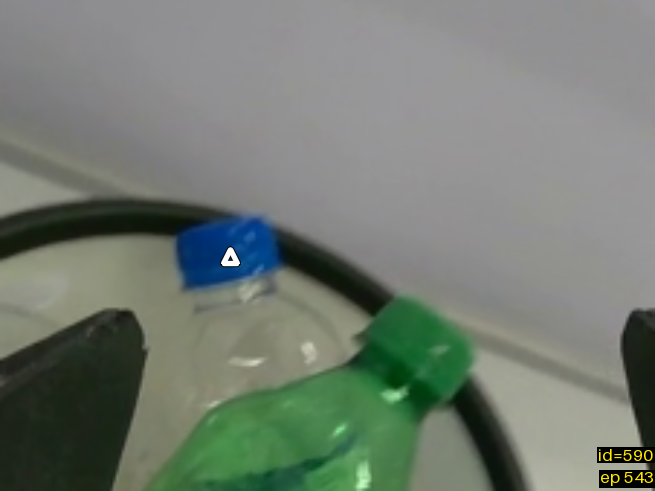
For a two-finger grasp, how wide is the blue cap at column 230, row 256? 2.0 centimeters
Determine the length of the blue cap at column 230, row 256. 3.2 centimeters
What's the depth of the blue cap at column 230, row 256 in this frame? 25.3 centimeters
